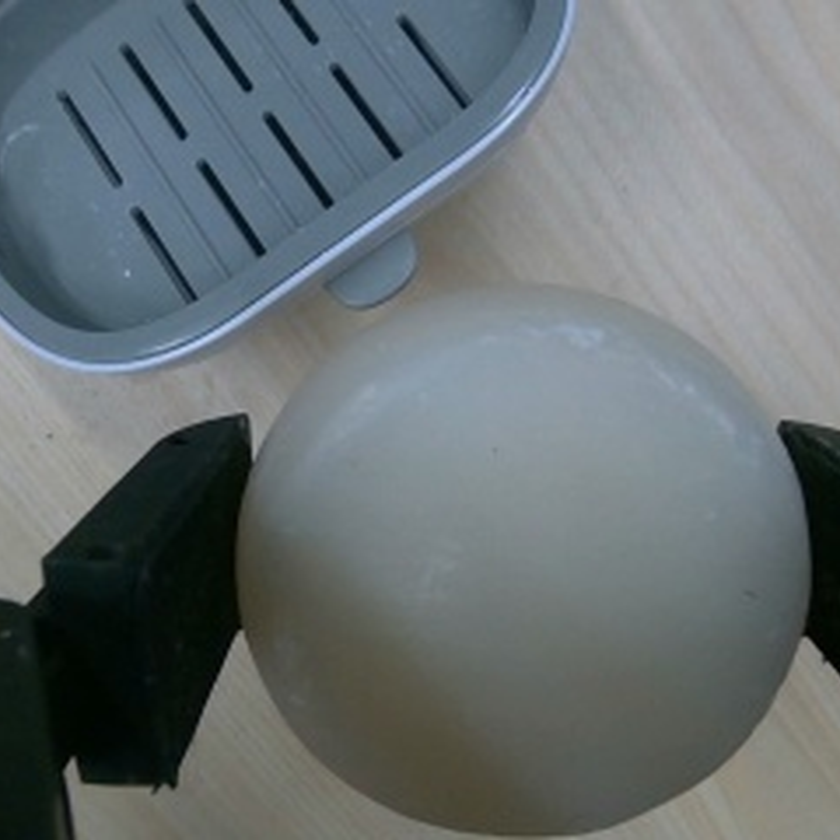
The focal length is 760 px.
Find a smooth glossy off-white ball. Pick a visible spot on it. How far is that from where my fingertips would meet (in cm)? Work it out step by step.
Where the fingertips would meet: pixel (503, 463), depth ≈ 11.2 cm
Smooth glossy off-white ball: pixel (523, 554), depth ≈ 7.3 cm
Forward = object depth - fingertip depth = 7.3 - 11.2 = -3.9 cm
Right of the fingertips ≈ -0.1 cm
Down from the fingertips ≈ 0.7 cm
Distance = sqrt(forward^2 + right^2 + down^2) = sqrt((-3.9)^2 + (-0.1)^2 + 0.7^2) = 4.0 cm
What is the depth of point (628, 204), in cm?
19.3
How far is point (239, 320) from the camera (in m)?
0.13
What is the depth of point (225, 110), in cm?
15.2
